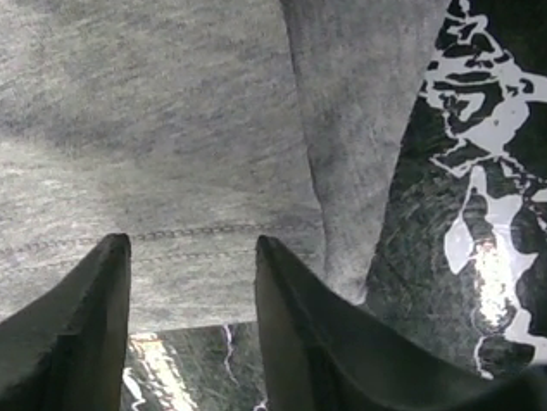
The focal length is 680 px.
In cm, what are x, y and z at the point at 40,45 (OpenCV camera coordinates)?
(-4.6, -3.2, 12.9)

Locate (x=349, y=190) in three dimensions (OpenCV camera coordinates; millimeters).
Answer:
(17, -4, 155)

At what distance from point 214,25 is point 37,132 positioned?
0.153 ft

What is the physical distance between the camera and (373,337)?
9.2cm

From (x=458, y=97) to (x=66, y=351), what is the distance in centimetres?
9.2

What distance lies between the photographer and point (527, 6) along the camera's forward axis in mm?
125

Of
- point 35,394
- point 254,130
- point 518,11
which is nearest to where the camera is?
point 35,394

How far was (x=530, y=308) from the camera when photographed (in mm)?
169

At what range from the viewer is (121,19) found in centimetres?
12.7

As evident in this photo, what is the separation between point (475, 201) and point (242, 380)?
3.58 inches

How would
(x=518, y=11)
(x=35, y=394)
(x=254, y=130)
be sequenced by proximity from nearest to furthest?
1. (x=35, y=394)
2. (x=518, y=11)
3. (x=254, y=130)

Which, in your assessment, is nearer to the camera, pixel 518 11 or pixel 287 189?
pixel 518 11

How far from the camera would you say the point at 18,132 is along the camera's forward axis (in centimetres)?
14.3

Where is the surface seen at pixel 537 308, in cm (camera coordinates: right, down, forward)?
(6.2, 2.4, 16.8)

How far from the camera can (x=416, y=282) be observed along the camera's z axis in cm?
17.0

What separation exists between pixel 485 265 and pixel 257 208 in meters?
0.054

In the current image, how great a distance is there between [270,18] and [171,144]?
0.118 feet

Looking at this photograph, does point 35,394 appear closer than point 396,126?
Yes

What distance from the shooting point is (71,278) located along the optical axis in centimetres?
11.3

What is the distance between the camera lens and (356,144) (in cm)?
14.8

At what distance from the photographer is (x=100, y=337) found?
0.094m

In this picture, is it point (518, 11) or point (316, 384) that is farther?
point (518, 11)
